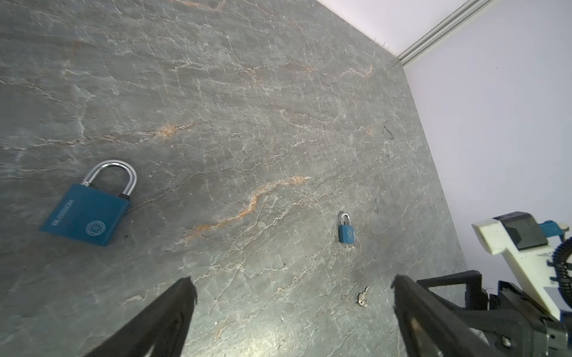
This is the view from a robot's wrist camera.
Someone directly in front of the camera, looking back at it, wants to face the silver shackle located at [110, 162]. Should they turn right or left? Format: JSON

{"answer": "right"}

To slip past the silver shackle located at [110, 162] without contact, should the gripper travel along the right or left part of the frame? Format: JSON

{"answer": "right"}

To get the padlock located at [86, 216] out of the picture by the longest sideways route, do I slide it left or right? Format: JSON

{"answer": "right"}

